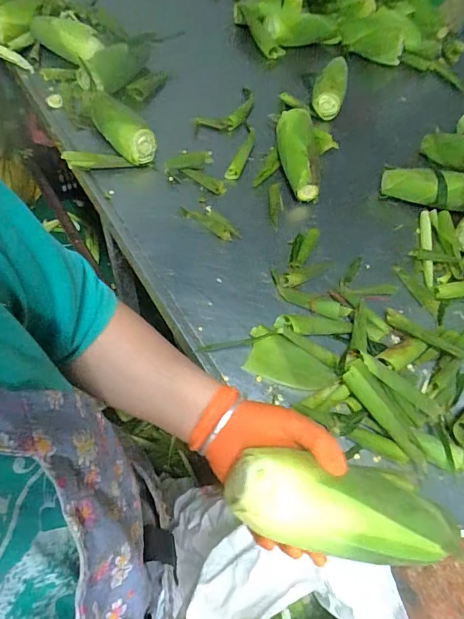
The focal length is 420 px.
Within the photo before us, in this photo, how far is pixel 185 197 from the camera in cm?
79.4

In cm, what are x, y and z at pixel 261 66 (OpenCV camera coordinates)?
(7.6, -63.6, 109.5)

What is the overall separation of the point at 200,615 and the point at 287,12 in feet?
4.082

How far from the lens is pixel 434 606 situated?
47.4cm

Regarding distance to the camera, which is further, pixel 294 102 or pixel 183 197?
pixel 294 102

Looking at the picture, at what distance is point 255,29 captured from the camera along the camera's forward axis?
1044mm

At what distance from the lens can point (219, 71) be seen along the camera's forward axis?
3.588 feet

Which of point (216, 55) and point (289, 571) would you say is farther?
point (216, 55)

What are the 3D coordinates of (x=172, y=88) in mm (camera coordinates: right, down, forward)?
(-155, -579, 1096)

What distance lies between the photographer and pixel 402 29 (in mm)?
1031

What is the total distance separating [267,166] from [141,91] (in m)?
0.445

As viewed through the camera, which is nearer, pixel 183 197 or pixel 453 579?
pixel 453 579

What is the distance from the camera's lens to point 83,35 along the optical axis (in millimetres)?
947

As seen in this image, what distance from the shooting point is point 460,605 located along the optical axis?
47.4cm

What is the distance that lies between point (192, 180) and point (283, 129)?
0.223 m

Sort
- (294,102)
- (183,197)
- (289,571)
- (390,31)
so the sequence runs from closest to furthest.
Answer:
(289,571) < (183,197) < (294,102) < (390,31)

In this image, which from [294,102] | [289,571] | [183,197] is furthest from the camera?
[294,102]

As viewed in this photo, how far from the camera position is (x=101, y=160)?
0.794 metres

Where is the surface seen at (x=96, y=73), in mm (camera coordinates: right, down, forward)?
(-327, -569, 1010)

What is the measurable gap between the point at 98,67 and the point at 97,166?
35.2 cm

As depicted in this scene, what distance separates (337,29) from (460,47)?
31.4 centimetres

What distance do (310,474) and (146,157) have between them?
2.150ft

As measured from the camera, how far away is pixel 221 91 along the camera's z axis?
44.70 inches
